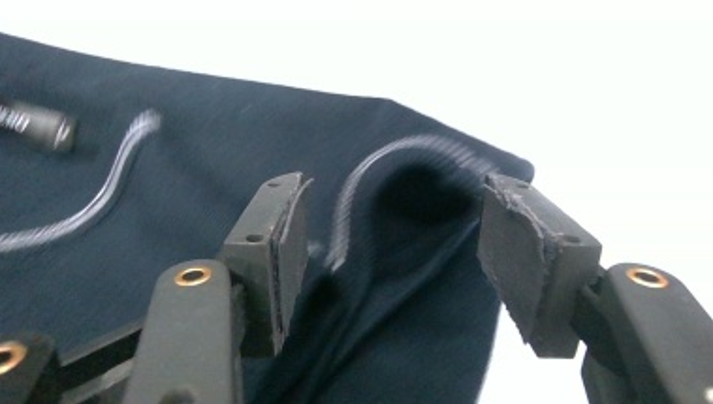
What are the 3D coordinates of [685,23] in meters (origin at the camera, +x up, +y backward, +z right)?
(0.132, -0.294, 0.242)

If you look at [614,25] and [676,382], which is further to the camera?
[614,25]

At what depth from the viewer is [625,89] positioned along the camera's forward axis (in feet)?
0.795

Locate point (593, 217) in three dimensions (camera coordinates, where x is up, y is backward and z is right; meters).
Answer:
(-0.007, -0.181, 0.106)

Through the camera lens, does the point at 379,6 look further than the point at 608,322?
Yes

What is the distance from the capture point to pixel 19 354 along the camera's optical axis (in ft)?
0.185

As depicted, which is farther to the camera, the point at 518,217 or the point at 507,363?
the point at 507,363

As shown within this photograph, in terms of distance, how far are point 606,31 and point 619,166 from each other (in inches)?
5.95

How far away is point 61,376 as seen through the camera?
0.061 m

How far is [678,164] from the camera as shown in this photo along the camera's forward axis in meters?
0.199

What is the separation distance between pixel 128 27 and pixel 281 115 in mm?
205

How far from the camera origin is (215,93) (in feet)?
0.734

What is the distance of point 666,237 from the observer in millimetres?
171

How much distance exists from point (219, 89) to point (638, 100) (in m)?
0.240

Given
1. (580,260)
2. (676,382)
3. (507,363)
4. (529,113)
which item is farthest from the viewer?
(529,113)

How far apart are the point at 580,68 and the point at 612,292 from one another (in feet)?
0.799

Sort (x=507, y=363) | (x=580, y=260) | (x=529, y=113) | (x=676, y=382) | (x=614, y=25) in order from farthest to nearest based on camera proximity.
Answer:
(x=614, y=25), (x=529, y=113), (x=507, y=363), (x=580, y=260), (x=676, y=382)

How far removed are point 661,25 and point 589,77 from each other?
0.104 m

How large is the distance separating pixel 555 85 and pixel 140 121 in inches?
9.56

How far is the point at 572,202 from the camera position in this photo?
0.187 meters

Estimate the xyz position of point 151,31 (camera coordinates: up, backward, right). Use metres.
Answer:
(0.133, -0.315, -0.159)

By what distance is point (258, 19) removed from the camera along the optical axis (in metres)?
0.325

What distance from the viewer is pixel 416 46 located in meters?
0.287
